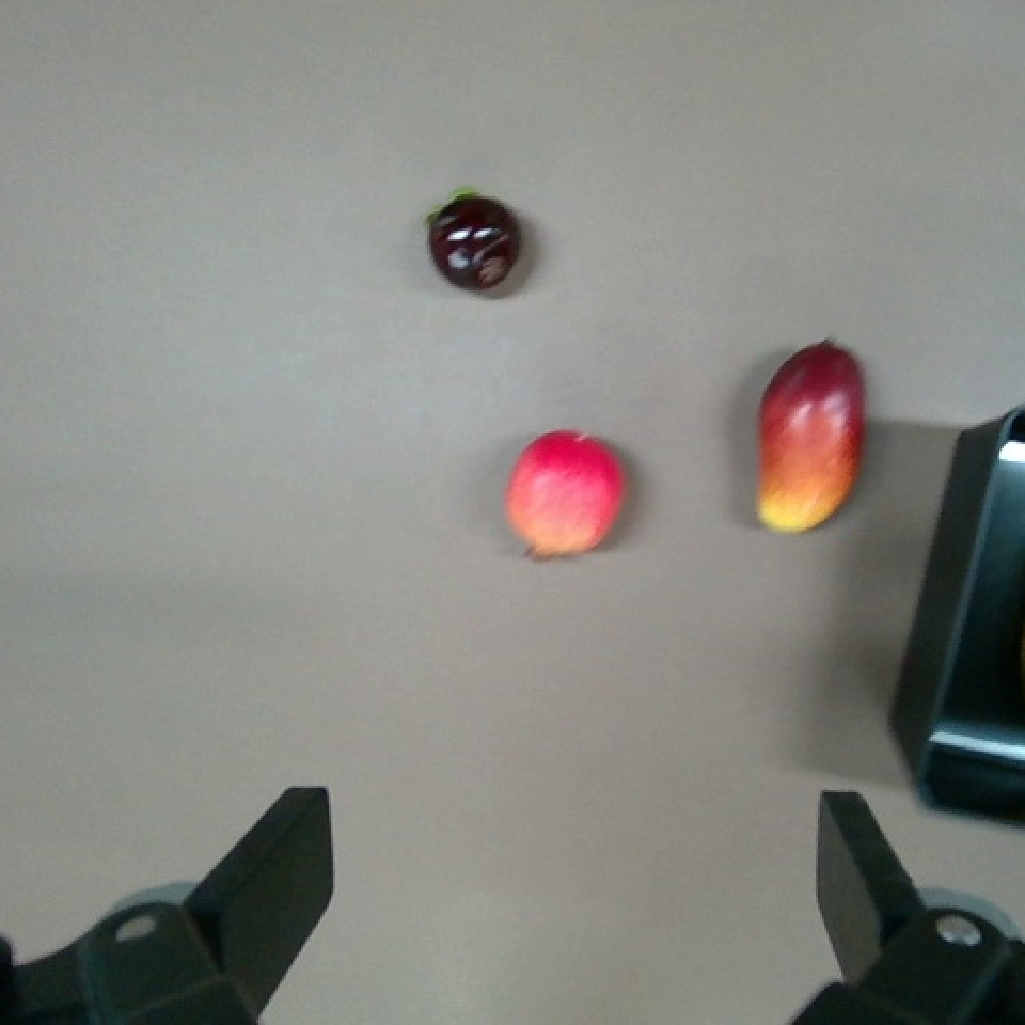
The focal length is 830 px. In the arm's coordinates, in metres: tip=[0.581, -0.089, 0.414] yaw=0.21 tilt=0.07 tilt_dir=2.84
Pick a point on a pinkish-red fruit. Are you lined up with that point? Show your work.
Pinkish-red fruit: at (564, 492)
Going straight down, the gripper lands at: (648, 577)
Offset right in the image: about -0.048 m
Offset up in the image: about 0.061 m
Image right, in the arm's axes = (cos(yaw), sin(yaw)) = (cos(0.21), sin(0.21)) = (0.978, 0.208)
Image up, in the arm's axes = (-sin(yaw), cos(yaw)) = (-0.208, 0.978)
Move = offset right * image right + offset up * image up = -0.048 * (0.978, 0.208) + 0.061 * (-0.208, 0.978) = (-0.060, 0.050) m
New position = tip + move = (0.581, -0.089) + (-0.060, 0.050) = (0.521, -0.039) m
Length of the move = sqrt((-0.060)^2 + 0.050^2) = 0.078 m
Lined up (within 0.02 m)? 0.078 >= 0.02, so no
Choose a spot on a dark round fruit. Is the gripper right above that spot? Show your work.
Dark round fruit: at (475, 233)
Going straight down, the gripper lands at: (648, 577)
Offset right in the image: about -0.103 m
Offset up in the image: about 0.225 m
Image right, in the arm's axes = (cos(yaw), sin(yaw)) = (cos(0.21), sin(0.21)) = (0.978, 0.208)
Image up, in the arm's axes = (-sin(yaw), cos(yaw)) = (-0.208, 0.978)
Move = offset right * image right + offset up * image up = -0.103 * (0.978, 0.208) + 0.225 * (-0.208, 0.978) = (-0.148, 0.199) m
New position = tip + move = (0.581, -0.089) + (-0.148, 0.199) = (0.433, 0.110) m
Length of the move = sqrt((-0.148)^2 + 0.199^2) = 0.248 m
Lined up (within 0.02 m)? 0.248 >= 0.02, so no
